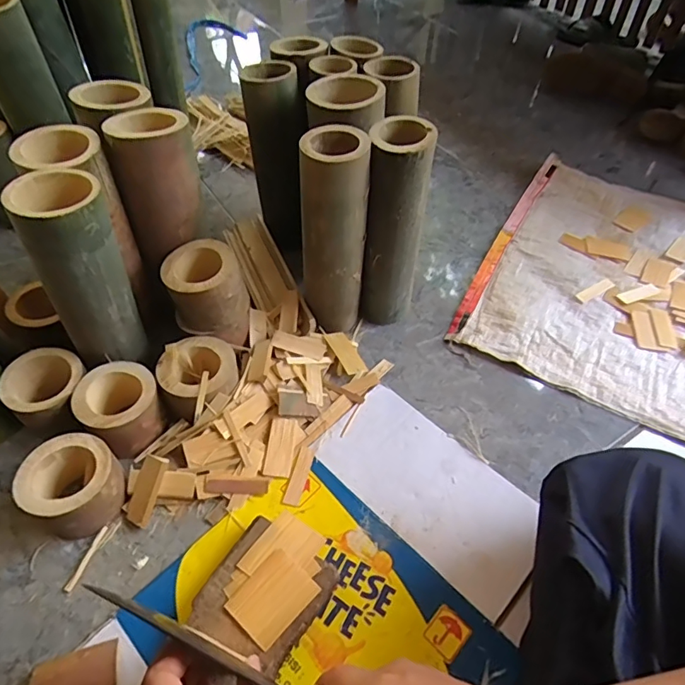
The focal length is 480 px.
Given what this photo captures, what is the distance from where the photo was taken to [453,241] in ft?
2.889

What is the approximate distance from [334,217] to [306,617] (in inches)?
16.59

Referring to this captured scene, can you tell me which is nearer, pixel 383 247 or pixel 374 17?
pixel 383 247

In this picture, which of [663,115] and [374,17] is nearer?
[663,115]

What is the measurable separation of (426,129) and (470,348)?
31.1 centimetres

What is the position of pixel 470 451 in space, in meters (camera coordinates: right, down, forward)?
(0.159, 0.135, 0.598)

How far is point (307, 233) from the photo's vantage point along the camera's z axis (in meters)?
0.601

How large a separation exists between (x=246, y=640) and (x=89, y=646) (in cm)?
15.0

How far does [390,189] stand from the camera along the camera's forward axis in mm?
569

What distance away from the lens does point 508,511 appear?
0.549 metres

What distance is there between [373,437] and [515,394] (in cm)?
21.2

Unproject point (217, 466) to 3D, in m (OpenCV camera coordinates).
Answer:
(-0.145, 0.144, 0.561)

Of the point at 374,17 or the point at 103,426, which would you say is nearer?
the point at 103,426

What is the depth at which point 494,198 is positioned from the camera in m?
0.961

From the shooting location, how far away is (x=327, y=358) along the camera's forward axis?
673mm

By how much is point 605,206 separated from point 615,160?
0.741 feet

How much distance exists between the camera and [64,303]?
20.84 inches

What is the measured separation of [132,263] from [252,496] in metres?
0.331

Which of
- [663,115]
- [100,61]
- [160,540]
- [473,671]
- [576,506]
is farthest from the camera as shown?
[663,115]

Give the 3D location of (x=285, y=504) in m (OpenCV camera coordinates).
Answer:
(-0.066, 0.188, 0.555)

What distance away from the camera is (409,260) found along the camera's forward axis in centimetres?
66.8

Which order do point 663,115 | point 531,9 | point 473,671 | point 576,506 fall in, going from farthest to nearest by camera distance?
1. point 531,9
2. point 663,115
3. point 473,671
4. point 576,506

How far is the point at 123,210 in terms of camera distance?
1.927 feet
